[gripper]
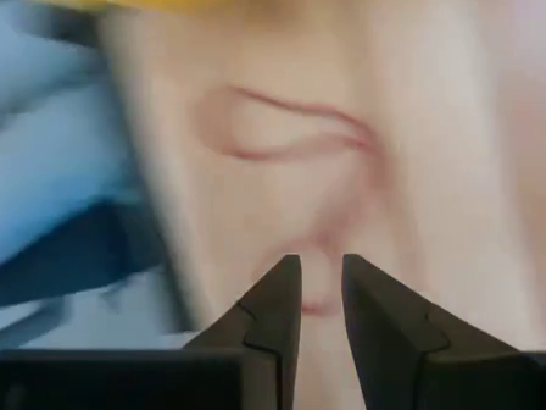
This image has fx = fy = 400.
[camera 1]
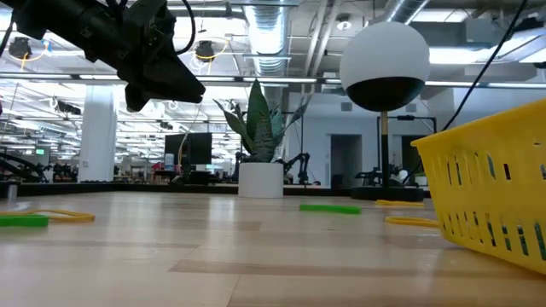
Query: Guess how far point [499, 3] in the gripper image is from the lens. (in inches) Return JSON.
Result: {"estimate_in": 5.2}
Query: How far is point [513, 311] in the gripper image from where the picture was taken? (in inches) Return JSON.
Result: {"estimate_in": 5.7}
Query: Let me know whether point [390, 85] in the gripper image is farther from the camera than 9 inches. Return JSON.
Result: {"estimate": false}
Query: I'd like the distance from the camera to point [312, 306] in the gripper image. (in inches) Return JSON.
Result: {"estimate_in": 6.7}
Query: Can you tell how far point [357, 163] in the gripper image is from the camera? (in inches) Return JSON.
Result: {"estimate_in": 6.1}
